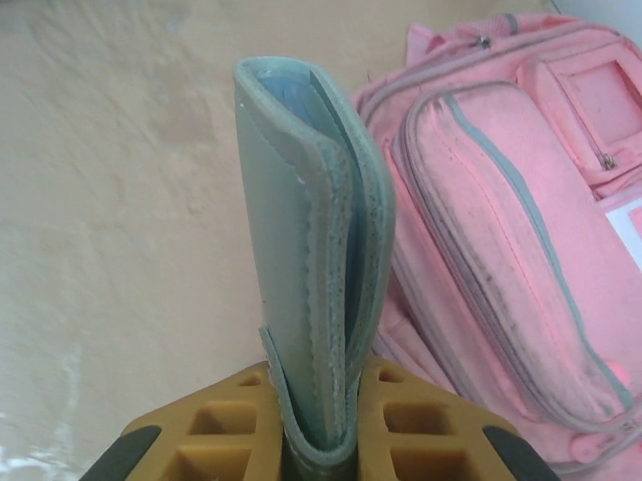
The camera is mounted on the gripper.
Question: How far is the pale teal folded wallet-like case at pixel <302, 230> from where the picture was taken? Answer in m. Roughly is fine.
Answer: The pale teal folded wallet-like case at pixel <302, 230> sits about 0.06 metres away.

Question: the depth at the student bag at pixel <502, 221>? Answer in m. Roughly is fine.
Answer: Somewhere near 0.22 metres.

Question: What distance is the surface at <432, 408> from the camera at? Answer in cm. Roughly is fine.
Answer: 7 centimetres, roughly.

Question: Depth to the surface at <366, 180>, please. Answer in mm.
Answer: Approximately 65 millimetres.

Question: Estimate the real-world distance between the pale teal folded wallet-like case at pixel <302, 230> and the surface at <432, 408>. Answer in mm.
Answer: approx 41 millimetres

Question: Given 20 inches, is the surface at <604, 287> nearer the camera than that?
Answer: Yes.

